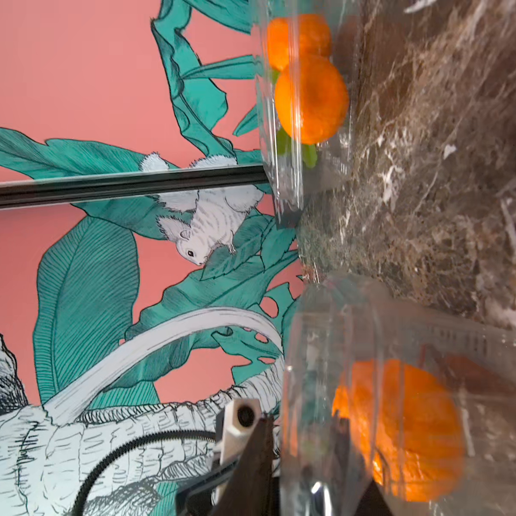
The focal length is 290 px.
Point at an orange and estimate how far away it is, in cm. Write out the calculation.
Location: (320, 92)
Edges: (286, 68), (336, 131)
Apparent size = √((336 - 286)² + (131 - 68)²) = 80 px
Real size ≈ 6.1 cm
Depth = focal length · real size / apparent size = 290 · 6.1 / 80 = 22.1 cm
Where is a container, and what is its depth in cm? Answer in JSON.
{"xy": [506, 385], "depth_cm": 12.7}
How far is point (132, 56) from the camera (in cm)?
38.3
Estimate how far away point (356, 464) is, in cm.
7.1
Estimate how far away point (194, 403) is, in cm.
56.6
